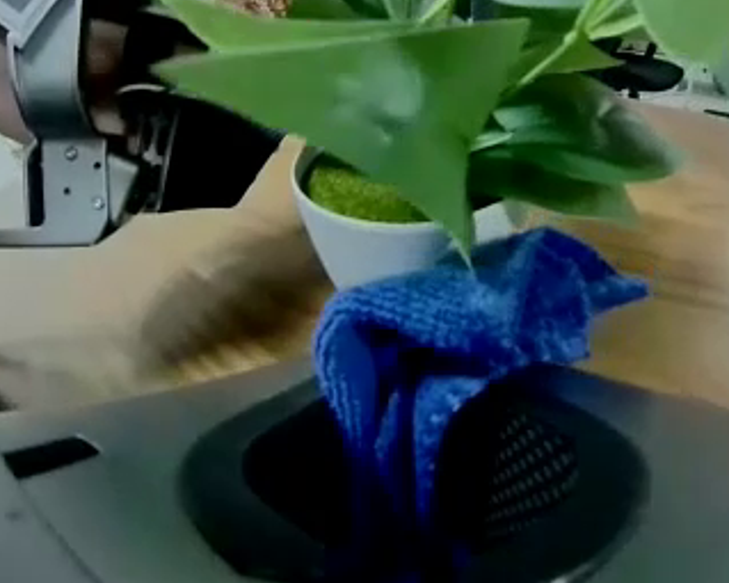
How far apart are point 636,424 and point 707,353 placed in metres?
0.13

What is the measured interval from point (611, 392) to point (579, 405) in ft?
0.04

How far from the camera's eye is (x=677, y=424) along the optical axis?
5.5 centimetres

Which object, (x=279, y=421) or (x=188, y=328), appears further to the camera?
(x=188, y=328)

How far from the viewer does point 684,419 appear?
0.183 feet

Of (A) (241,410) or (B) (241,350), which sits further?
(B) (241,350)

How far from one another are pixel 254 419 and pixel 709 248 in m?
0.26

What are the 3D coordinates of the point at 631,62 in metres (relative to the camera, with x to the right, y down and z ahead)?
(1.301, -1.044, 1.100)

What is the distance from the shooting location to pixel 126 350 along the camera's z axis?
0.642ft

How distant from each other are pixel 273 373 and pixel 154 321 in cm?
15.5

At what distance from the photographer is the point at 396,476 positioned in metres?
0.09

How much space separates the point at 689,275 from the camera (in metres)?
0.15

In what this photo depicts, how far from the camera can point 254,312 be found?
20.2cm

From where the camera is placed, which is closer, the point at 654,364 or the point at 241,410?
the point at 241,410

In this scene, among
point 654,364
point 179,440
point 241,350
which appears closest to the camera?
point 179,440

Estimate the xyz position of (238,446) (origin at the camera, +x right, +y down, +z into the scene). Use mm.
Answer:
(-24, 30, 66)

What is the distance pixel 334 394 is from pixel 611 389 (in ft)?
0.22

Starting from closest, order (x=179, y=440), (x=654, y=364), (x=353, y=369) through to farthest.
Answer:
(x=179, y=440) < (x=353, y=369) < (x=654, y=364)

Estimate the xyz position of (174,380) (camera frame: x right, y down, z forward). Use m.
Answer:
(-0.097, 0.049, 0.179)

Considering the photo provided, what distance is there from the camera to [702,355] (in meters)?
0.13

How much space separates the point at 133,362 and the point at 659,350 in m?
0.27

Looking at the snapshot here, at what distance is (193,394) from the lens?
0.268ft

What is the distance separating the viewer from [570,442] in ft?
0.21
